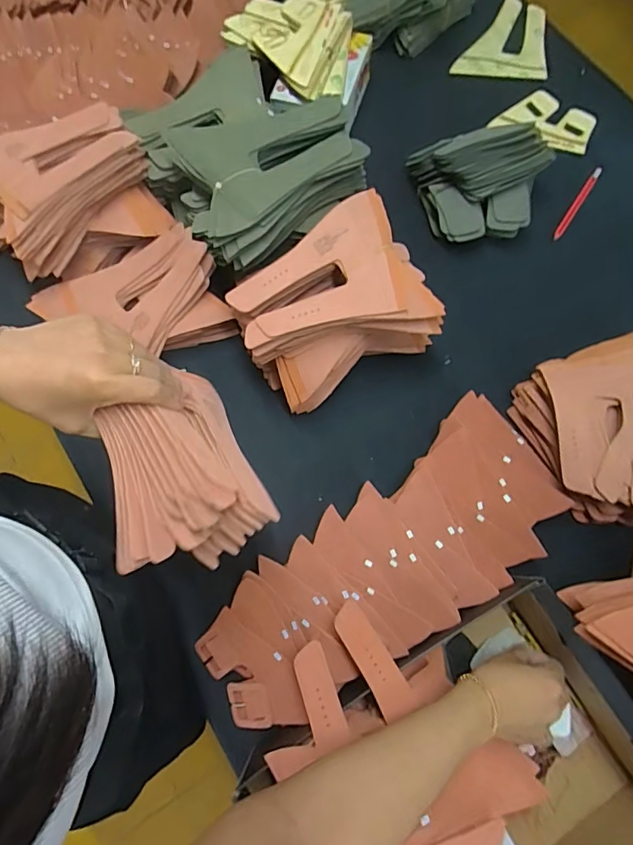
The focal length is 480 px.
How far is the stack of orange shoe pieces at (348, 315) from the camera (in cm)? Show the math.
Edge pixels: (246, 349), (409, 253)
True span parallel to the image plane ≈ 22.4 cm
Apparent span = sqrt((409 - 246)^2 + (349 - 253)^2) = 189 px
Distance = focal length * true span / apparent span = 480 * 22.4 / 189 = 56.9 cm
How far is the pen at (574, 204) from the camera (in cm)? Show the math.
Edge pixels: (600, 167), (553, 241)
True span parallel to the image plane ≈ 12.8 cm
Apparent span = sqrt((600 - 553)^2 + (241 - 167)^2) = 88 px
Distance = focal length * true span / apparent span = 480 * 12.8 / 88 = 69.8 cm
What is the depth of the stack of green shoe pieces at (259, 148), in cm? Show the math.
Edge pixels: (169, 210), (341, 101)
True span parallel to the image plane ≈ 25.1 cm
Apparent span = sqrt((341 - 169)^2 + (210 - 101)^2) = 204 px
Distance = focal length * true span / apparent span = 480 * 25.1 / 204 = 59.1 cm
